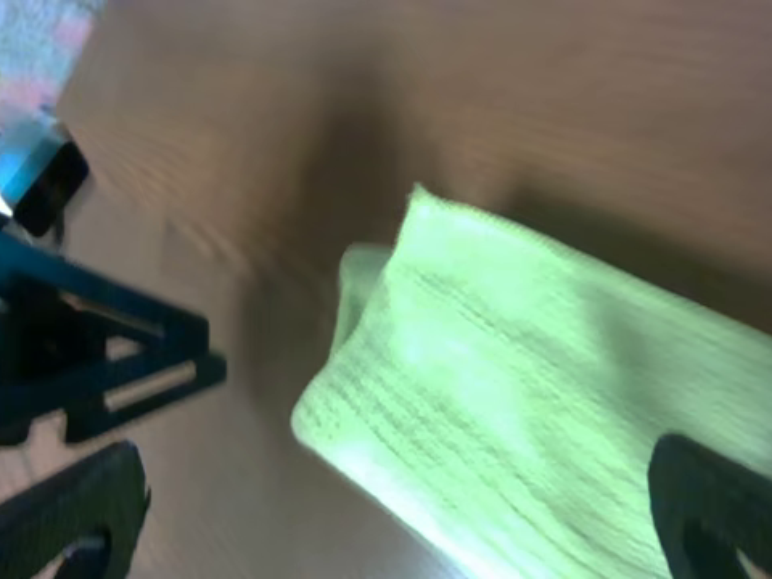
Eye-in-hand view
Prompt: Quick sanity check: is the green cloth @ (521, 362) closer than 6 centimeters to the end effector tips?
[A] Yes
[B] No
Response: B

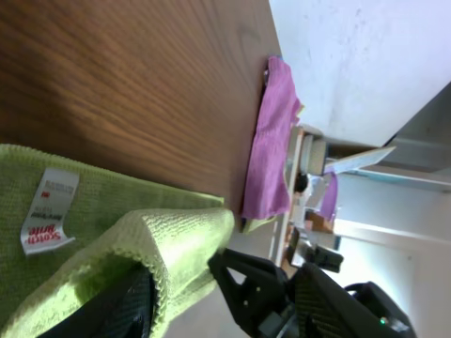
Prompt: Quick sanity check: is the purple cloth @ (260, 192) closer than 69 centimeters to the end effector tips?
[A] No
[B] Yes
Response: B

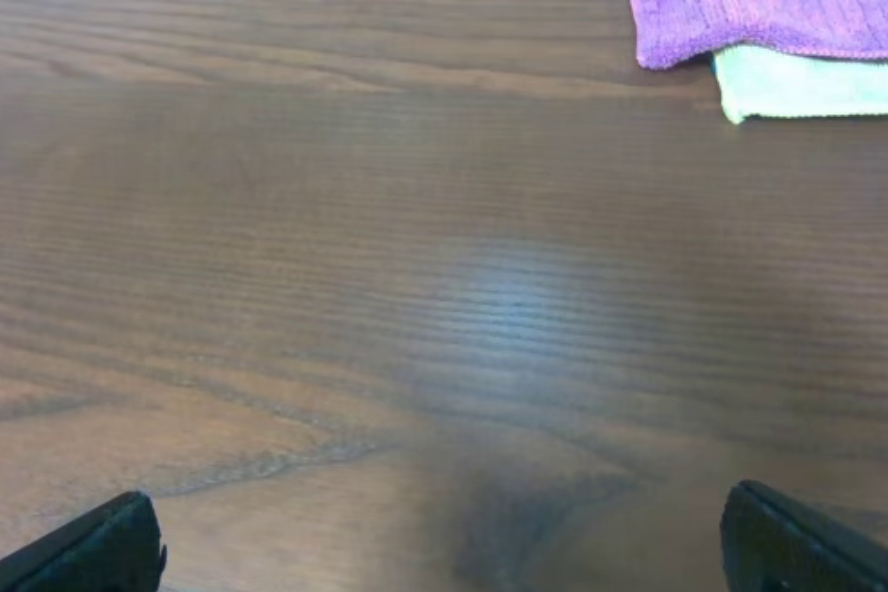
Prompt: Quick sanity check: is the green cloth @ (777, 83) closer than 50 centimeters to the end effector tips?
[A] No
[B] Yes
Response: B

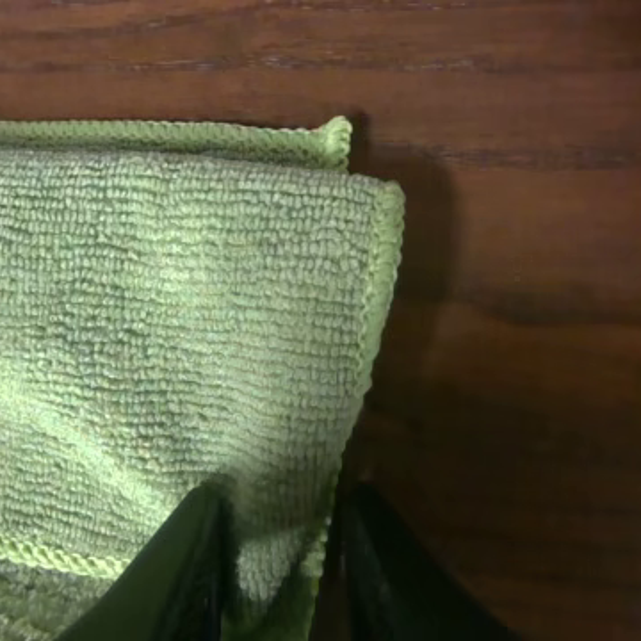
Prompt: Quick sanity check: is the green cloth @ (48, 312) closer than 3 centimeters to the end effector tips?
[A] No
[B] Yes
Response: A

